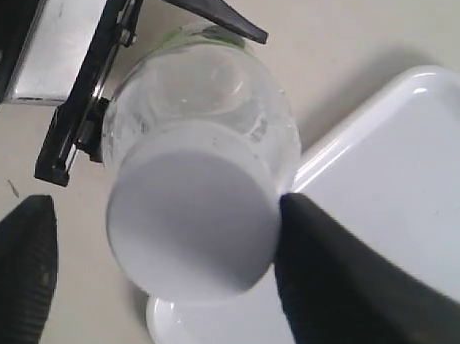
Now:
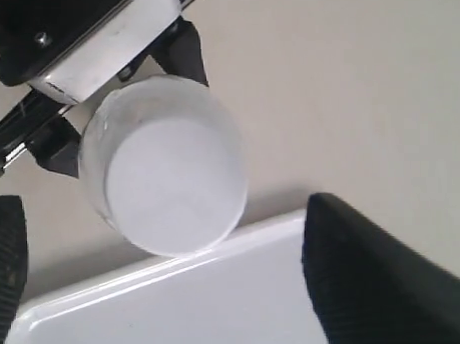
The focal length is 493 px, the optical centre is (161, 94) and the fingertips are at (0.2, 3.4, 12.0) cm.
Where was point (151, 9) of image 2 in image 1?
out of view
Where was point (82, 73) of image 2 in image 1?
[49, 72]
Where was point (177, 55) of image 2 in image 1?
out of view
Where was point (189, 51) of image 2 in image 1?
out of view
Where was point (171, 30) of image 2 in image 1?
out of view
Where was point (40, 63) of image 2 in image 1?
[3, 81]
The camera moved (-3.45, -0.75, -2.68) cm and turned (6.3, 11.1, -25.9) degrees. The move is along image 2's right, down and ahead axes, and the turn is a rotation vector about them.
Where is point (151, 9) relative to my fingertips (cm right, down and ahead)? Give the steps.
Same point in image 1: out of view, so can't triangulate
Depth ≈ 20.0 cm
Right of the camera = (x − centre x) × depth / focal length = (151 − 161) × 20.0 / 493 = -0.4 cm
Down from the camera = (y − centre y) × depth / focal length = (9 − 94) × 20.0 / 493 = -3.4 cm
From the fingertips = (right, down, depth) − fingertips = (-0.4, -3.4, 20.0) − (0.2, 3.4, 12.0) = (-0.6, -6.8, 8.0) cm
Between the fingers? no
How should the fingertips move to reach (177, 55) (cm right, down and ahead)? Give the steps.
Same point in image 1: out of view, so can't triangulate
Depth ≈ 28.0 cm
Right of the camera = (x − centre x) × depth / focal length = (177 − 161) × 28.0 / 493 = 0.9 cm
Down from the camera = (y − centre y) × depth / focal length = (55 − 94) × 28.0 / 493 = -2.2 cm
From the fingertips = (right, down, depth) − fingertips = (0.9, -2.2, 28.0) − (0.2, 3.4, 12.0) = (0.7, -5.6, 16.0) cm
Between the fingers? no
